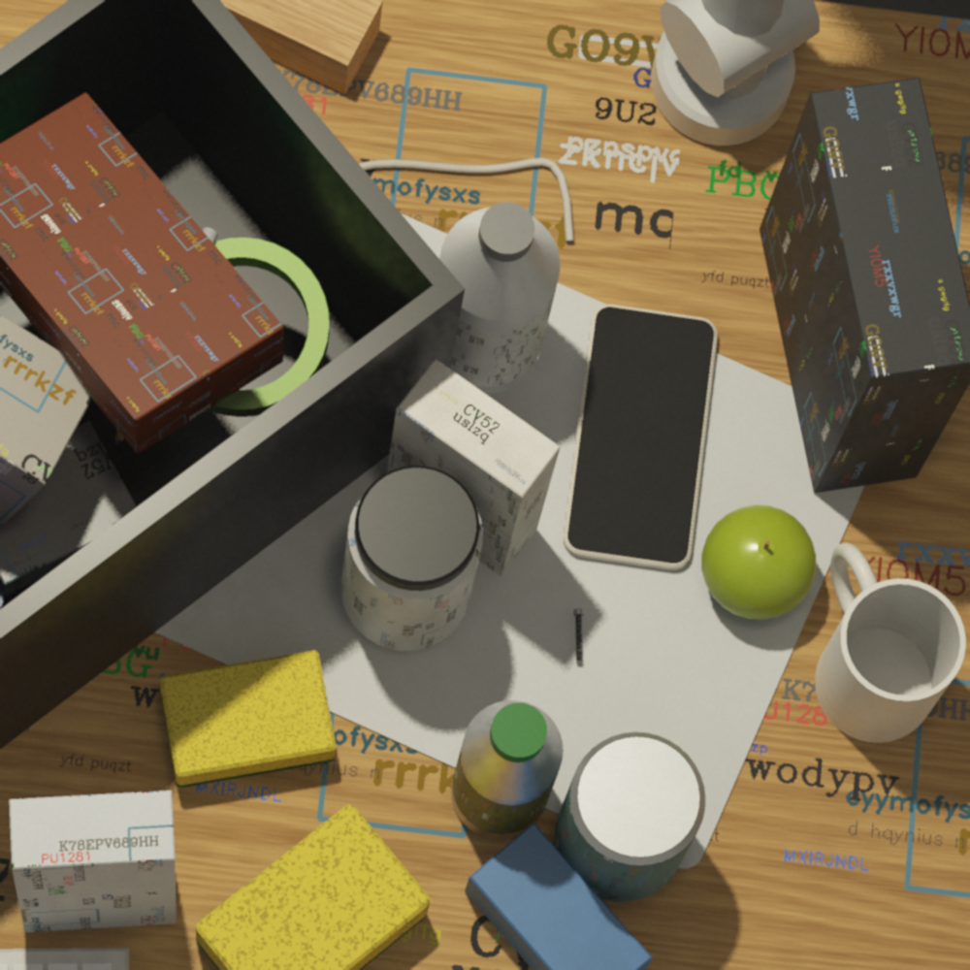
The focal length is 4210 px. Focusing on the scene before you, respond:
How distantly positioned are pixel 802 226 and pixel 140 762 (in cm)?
48.1

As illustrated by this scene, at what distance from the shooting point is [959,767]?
2414 mm

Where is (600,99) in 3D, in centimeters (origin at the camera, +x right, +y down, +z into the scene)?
(6.9, -23.1, 251.8)

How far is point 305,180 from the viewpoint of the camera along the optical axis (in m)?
2.323

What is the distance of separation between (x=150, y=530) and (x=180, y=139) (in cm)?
36.6

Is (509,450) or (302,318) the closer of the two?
(509,450)

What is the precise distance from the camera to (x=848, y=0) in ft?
10.922

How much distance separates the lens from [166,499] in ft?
7.209

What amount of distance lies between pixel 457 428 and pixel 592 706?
0.216 meters

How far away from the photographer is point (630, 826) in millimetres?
2276

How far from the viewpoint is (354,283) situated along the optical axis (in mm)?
2376

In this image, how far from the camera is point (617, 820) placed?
227.7 centimetres

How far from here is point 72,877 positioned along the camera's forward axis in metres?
2.213

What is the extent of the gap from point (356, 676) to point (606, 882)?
19.4 centimetres

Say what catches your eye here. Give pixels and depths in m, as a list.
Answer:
- phone (640,437): 2.448 m
- sponge (318,905): 2.325 m

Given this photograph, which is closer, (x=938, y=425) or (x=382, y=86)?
(x=938, y=425)

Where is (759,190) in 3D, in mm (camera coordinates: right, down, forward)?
(164, -175, 2508)
